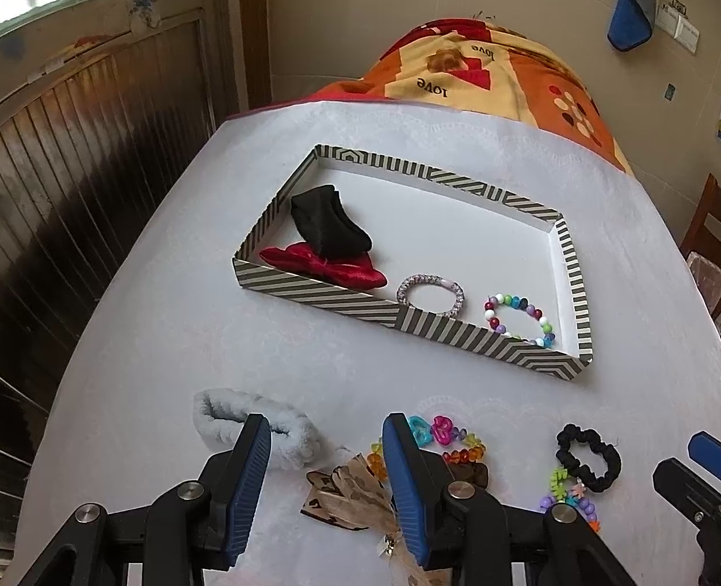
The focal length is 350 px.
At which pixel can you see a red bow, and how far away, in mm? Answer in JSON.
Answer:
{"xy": [328, 269], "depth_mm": 294}

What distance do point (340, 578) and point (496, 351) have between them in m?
0.214

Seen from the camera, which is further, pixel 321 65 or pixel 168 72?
pixel 321 65

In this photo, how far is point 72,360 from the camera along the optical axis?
9.47 inches

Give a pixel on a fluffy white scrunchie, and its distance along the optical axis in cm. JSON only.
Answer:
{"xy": [224, 413], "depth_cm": 20.1}

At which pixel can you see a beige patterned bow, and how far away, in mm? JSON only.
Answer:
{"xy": [345, 493], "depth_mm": 188}

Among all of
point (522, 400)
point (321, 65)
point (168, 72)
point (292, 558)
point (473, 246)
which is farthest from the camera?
point (321, 65)

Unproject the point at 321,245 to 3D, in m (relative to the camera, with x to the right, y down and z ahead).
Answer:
(-0.034, -0.042, 0.310)

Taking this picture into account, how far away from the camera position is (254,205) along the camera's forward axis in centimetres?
39.0

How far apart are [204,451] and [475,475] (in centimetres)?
19.3

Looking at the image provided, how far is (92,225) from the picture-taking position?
37.1cm

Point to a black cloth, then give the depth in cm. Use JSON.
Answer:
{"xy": [328, 223], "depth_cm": 32.2}

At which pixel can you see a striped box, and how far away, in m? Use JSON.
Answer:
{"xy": [443, 338], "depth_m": 0.290}

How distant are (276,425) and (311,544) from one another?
0.087m

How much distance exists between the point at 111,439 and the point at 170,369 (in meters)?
0.078

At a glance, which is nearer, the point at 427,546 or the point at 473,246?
the point at 427,546

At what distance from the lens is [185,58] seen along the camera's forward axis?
475mm

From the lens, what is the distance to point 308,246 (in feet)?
1.083

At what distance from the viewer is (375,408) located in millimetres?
254

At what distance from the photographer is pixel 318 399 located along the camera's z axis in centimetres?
25.4

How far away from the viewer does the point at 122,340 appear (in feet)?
0.859

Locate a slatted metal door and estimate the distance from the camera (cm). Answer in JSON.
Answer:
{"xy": [40, 205], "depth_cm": 26.8}

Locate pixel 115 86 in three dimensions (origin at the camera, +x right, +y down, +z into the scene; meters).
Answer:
(-0.321, -0.300, 0.338)
